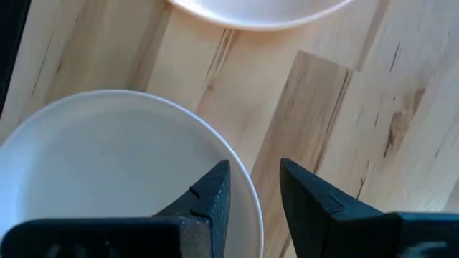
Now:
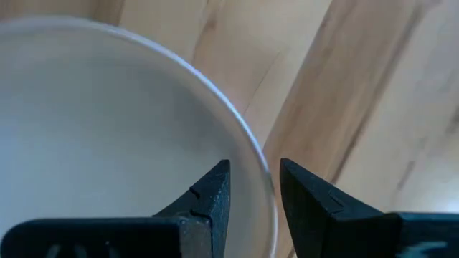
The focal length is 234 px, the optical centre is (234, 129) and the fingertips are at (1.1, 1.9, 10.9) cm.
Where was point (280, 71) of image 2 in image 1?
[260, 117]
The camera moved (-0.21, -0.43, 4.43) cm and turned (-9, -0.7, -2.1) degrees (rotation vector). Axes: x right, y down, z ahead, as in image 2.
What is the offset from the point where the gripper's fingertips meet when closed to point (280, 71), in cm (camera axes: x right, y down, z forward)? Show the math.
Same point in image 1: (260, 117)
Lens distortion: small, but the parallax is too slight for a reliable depth
Depth by eye ≈ 11.3 cm
Right of the camera = (x - centre x) × depth / focal length = (280 - 234) × 11.3 / 234 = 2.2 cm
Down from the camera = (y - centre y) × depth / focal length = (71 - 129) × 11.3 / 234 = -2.8 cm
Offset = (right, down, depth) - fingertips = (2.2, -2.8, 11.3) - (1.1, 1.9, 10.9) = (1.1, -4.7, 0.4) cm
Is that point where the fingertips would close? no
